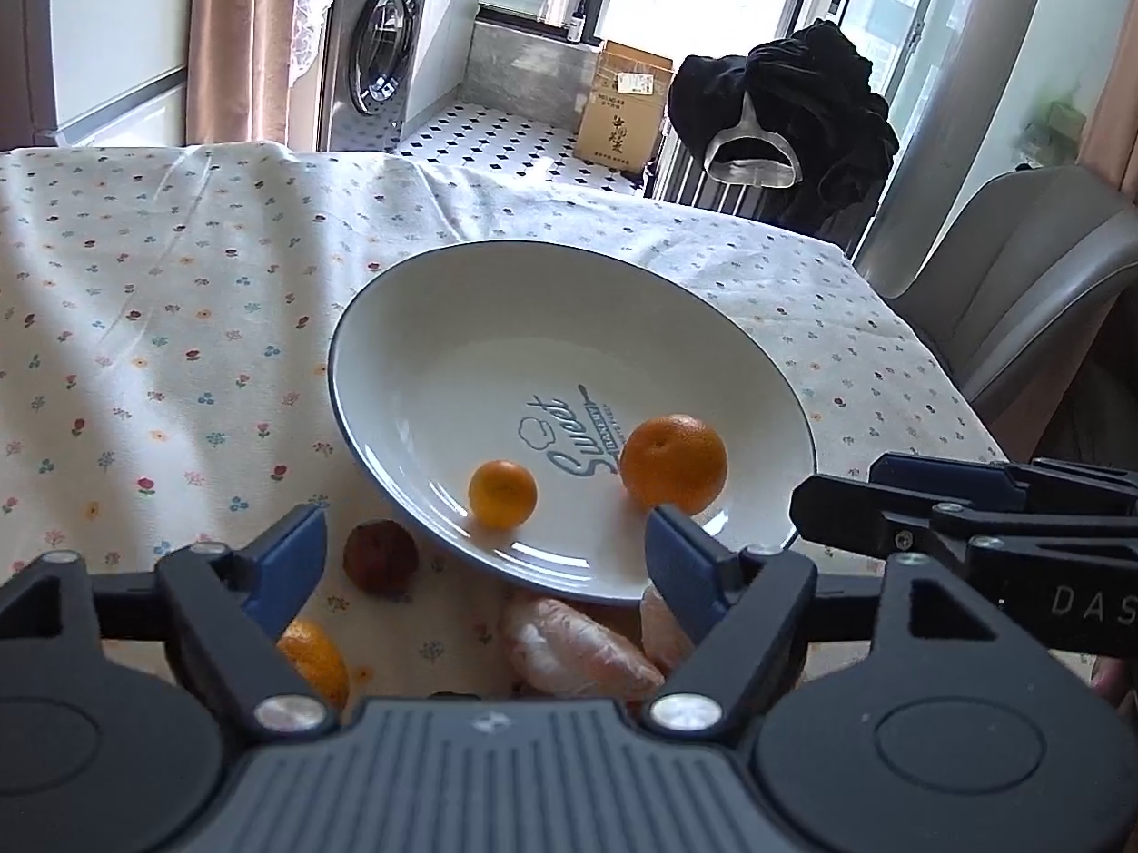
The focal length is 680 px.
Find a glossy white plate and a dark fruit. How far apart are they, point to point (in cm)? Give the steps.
Glossy white plate: pixel (406, 332), depth ≈ 29.8 cm
Dark fruit: pixel (380, 556), depth ≈ 21.6 cm
Difference in the image plane ≈ 7.7 cm
Depth difference = 29.8 - 21.6 = 8.2 cm
Distance = sqrt(difference in the image plane^2 + depth difference^2) = sqrt(7.7^2 + 8.2^2) = 11.2 cm
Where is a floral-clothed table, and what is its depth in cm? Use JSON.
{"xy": [43, 341], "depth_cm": 26.0}
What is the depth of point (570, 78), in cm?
264.1
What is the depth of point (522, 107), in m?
2.76
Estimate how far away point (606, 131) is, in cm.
240.2
